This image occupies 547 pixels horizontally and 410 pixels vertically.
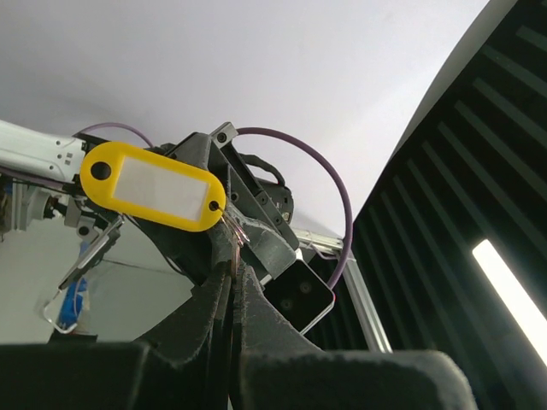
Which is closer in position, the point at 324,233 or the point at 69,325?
the point at 324,233

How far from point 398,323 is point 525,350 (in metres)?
0.914

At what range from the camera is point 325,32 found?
66.0cm

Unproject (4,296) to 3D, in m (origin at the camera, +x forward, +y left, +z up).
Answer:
(2.289, 1.765, -0.604)

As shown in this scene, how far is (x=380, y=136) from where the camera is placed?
2.662 ft

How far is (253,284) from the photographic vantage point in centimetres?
11.2

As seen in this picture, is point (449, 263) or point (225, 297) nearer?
point (225, 297)

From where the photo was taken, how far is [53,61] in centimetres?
61.3

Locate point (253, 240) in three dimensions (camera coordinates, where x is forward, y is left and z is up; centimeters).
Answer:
(21.1, 1.2, -2.0)

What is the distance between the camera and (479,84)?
8.162 ft

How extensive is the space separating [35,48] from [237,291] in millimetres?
691

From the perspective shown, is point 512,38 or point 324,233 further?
point 512,38

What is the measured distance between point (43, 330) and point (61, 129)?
7.033 ft

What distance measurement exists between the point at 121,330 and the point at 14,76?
2556mm

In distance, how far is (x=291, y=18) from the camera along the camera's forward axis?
2.088 ft

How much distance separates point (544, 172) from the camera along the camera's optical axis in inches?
80.15

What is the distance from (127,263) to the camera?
321.8 cm
